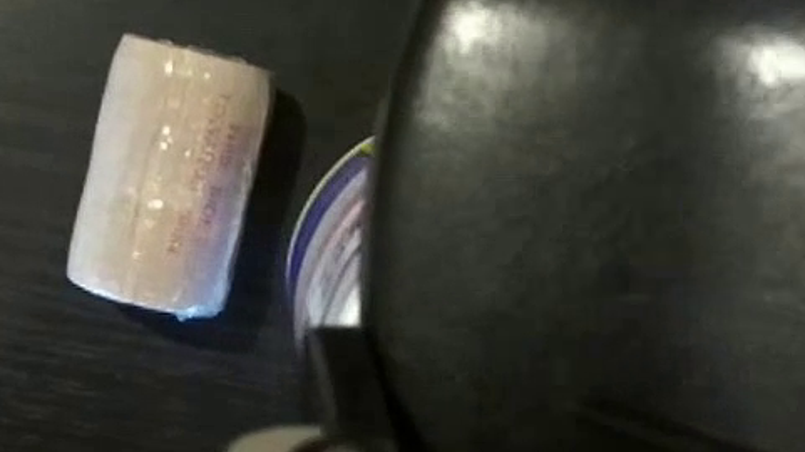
Q1. If a hand at the photo's centre retreats from the tan cylinder at column 173, row 176, does it go left or right?
A1. right

Q2. Scanning the image like a line of English text, which would you come to first, the mouse or the tan cylinder at column 173, row 176?
A2. the tan cylinder

Q3. If the mouse were moved to exactly where the tan cylinder at column 173, row 176 is, would it look bigger in the photo?
A3. no

